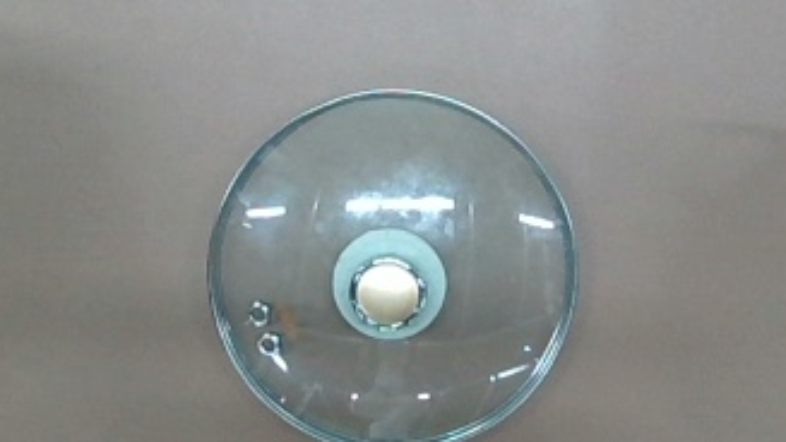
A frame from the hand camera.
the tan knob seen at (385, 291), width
About 0.039 meters.

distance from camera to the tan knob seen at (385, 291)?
It's 0.557 meters away.

